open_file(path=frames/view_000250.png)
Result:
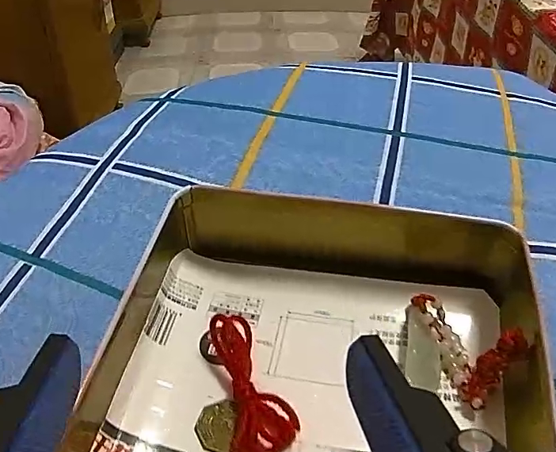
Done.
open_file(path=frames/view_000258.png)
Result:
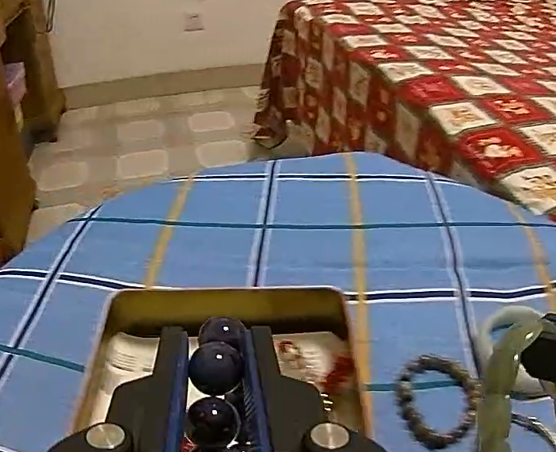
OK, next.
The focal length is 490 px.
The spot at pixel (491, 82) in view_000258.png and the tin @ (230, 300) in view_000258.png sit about 26 inches from each other.
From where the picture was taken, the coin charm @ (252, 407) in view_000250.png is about 7 inches away.
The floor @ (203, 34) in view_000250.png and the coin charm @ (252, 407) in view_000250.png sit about 77 inches from each other.
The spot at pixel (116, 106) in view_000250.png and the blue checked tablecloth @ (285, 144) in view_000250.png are 51 inches apart.
